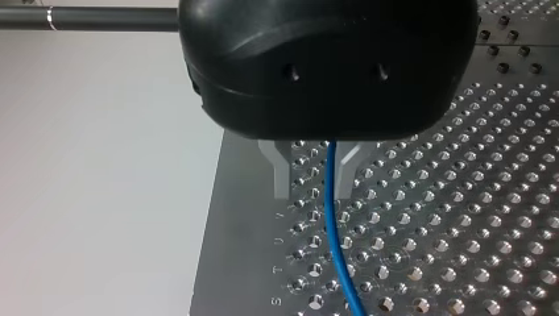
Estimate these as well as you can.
(1) camera to the surface at 327,275 distance pls
Solution: 9.6 inches
(2) Please report the distance between the lens and the surface at 439,196.
Solution: 11.1 inches
(3) Could you estimate how far the surface at 52,208 is from the camera?
Solution: 12.0 inches
(4) Tell me the distance between the surface at 228,229 and the surface at 158,190.
Solution: 3.2 inches
(5) Is the surface at 49,84 or is the surface at 228,229 the farther one from the camera?
Solution: the surface at 49,84
(6) How far from the camera would you say the surface at 158,190 is?
Solution: 12.4 inches
(7) The surface at 327,275 from the surface at 52,208, distance?
Solution: 8.5 inches
